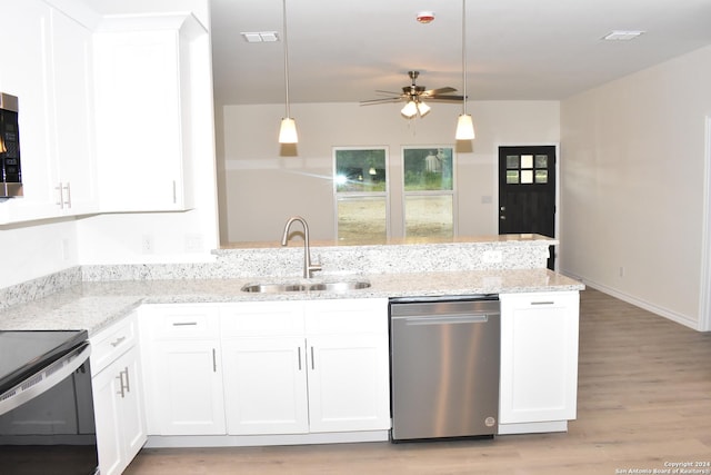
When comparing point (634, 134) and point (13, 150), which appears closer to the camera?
point (13, 150)

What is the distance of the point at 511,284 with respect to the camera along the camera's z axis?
118 inches

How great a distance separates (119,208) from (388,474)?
202 cm

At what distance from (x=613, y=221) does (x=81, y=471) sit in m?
6.04

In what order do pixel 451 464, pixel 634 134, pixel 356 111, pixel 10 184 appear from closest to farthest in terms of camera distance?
1. pixel 10 184
2. pixel 451 464
3. pixel 634 134
4. pixel 356 111

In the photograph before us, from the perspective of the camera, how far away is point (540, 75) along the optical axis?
235 inches

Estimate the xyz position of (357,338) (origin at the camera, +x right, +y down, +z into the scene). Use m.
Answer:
(0.01, 0.53, 2.90)

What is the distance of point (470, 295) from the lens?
2.90 metres

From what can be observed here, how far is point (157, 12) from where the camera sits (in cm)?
322

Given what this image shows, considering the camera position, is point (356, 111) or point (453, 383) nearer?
point (453, 383)

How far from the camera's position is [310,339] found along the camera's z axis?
288 centimetres

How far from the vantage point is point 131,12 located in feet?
10.6

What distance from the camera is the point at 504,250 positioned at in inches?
136

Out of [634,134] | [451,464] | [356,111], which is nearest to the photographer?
[451,464]

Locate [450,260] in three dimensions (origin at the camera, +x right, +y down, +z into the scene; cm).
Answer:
(59, 15, 346)

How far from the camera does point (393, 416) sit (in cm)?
293

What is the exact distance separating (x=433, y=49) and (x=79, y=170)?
311cm

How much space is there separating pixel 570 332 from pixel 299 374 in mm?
1460

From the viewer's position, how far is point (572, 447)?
2.94m

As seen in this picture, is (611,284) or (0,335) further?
(611,284)

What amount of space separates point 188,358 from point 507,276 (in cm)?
184

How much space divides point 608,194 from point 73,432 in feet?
20.3

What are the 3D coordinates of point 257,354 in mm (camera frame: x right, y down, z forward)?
(-514, 610, 2893)
